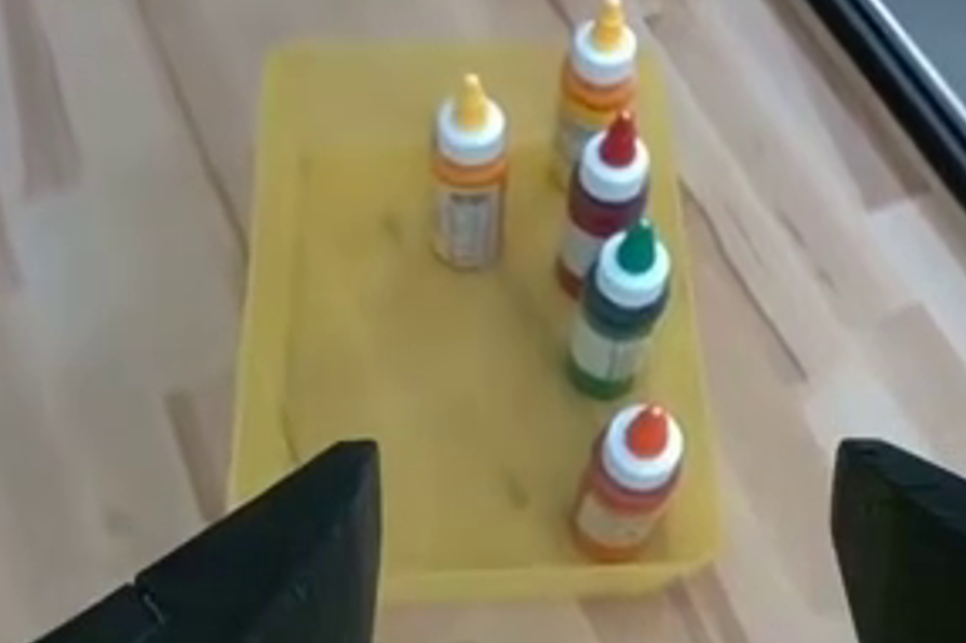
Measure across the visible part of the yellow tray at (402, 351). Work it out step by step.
Physical size ~ 25.4 cm
Opposite edges: (470, 46), (477, 598)
Size in pixels = sqrt((477 - 470)**2 + (598 - 46)**2) = 552 px
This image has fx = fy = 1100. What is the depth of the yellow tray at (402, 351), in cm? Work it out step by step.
Distance = focal length * physical size / size in pixels = 1100 * 25.4 / 552 = 50.6 cm
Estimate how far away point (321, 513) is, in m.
0.087
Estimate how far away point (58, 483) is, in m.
0.466
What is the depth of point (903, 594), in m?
0.095
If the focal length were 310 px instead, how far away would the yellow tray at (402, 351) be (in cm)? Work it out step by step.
Distance = focal length * physical size / size in pixels = 310 * 25.4 / 552 = 14.3 cm
